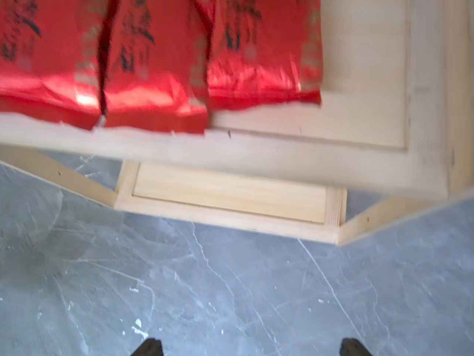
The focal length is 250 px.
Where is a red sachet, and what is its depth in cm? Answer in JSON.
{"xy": [265, 66], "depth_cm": 11.9}
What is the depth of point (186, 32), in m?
0.14
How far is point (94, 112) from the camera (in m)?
0.14
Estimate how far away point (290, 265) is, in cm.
33.2
